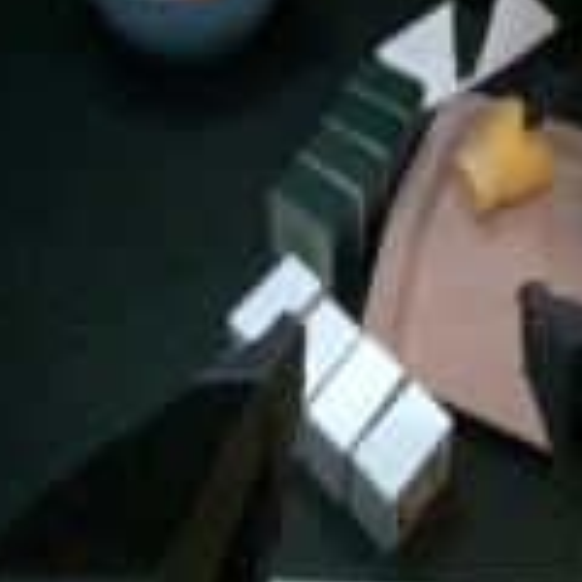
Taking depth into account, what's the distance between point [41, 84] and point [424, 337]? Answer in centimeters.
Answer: 24.2 centimeters
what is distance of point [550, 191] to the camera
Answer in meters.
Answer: 0.387 meters
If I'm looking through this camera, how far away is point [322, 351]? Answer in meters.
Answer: 0.302 meters
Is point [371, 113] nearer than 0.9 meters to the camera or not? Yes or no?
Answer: yes
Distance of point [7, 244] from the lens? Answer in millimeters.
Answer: 388 millimeters
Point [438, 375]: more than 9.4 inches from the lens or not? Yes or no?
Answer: yes
